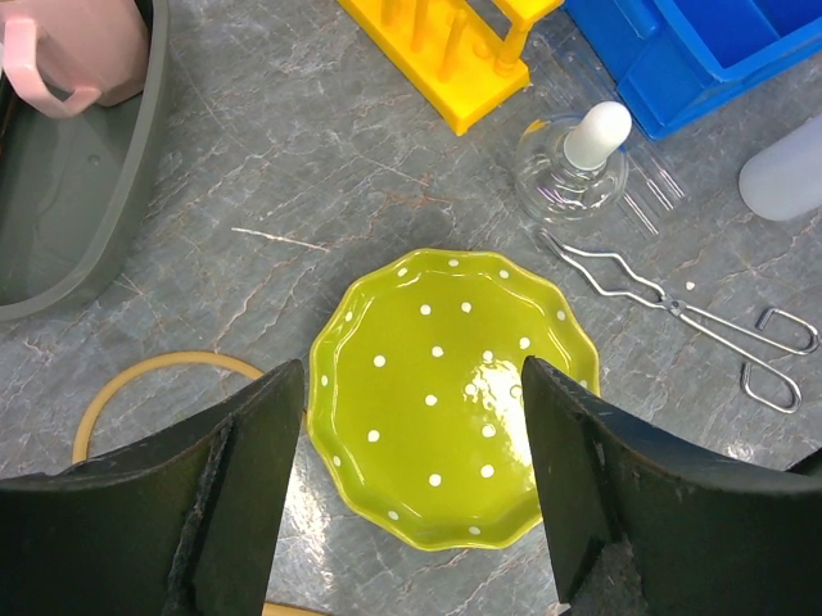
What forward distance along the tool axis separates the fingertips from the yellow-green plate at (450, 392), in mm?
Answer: Approx. 93mm.
